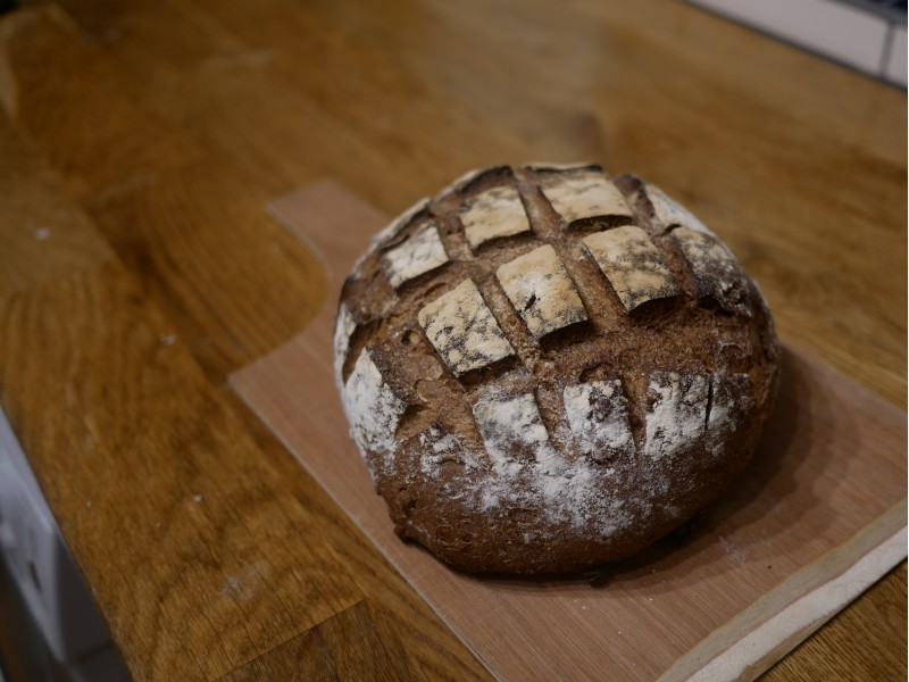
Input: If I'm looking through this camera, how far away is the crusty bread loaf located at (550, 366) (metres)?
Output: The crusty bread loaf located at (550, 366) appears at a camera distance of 0.644 m.
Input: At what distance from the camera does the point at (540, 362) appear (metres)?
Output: The camera is separated from the point at (540, 362) by 0.645 m.
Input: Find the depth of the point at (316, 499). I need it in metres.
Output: The point at (316, 499) sits 0.735 m from the camera.
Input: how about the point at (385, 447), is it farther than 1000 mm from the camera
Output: no
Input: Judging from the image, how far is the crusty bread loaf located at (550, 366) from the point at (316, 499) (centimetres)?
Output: The Euclidean distance from the crusty bread loaf located at (550, 366) to the point at (316, 499) measures 16.9 cm.
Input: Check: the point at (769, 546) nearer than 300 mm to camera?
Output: no
